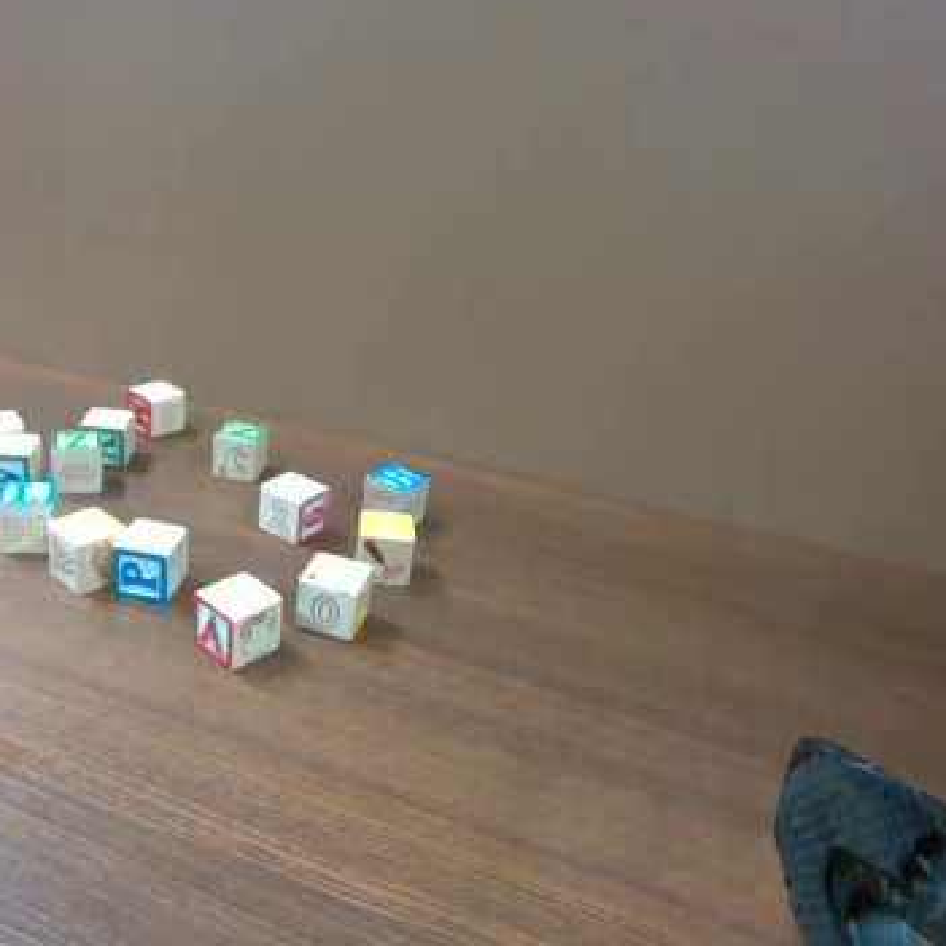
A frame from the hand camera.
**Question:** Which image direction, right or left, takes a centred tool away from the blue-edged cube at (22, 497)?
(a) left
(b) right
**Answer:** (b) right

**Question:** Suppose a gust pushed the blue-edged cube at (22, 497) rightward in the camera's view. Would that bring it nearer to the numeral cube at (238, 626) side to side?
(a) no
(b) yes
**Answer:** (b) yes

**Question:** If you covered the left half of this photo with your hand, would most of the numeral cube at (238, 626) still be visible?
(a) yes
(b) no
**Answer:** (b) no

